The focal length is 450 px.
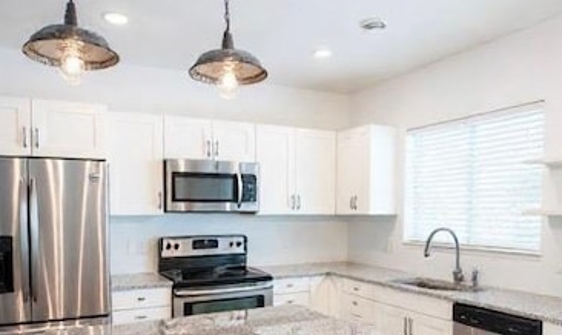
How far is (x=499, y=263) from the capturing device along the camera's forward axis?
3243 millimetres

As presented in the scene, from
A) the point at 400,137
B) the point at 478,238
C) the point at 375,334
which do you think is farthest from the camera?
the point at 400,137

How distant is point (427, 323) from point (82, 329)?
90.0 inches

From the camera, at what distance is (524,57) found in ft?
10.5

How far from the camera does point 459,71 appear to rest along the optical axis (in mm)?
3699

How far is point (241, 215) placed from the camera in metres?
4.38

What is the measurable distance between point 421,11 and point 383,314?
88.2 inches

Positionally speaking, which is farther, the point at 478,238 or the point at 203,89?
the point at 203,89

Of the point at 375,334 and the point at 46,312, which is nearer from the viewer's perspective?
the point at 375,334

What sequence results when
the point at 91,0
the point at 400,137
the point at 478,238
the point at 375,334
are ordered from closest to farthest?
the point at 375,334, the point at 91,0, the point at 478,238, the point at 400,137

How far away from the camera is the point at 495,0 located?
9.09 feet

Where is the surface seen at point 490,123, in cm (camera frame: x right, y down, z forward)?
(164, -33, 350)

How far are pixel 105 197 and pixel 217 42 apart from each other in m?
1.43

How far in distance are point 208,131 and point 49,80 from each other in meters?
1.34

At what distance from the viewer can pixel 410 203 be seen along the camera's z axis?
13.8ft

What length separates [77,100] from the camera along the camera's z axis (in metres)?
3.83

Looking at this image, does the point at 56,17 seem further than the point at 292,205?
No

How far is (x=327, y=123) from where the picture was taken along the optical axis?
4983 millimetres

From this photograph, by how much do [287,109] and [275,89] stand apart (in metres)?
0.24

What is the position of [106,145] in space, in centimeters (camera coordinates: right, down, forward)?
(-129, -15, 336)

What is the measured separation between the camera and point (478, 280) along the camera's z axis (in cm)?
337

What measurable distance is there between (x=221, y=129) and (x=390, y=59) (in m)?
1.58

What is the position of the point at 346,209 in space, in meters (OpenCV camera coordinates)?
(0.65, 0.43, 4.40)
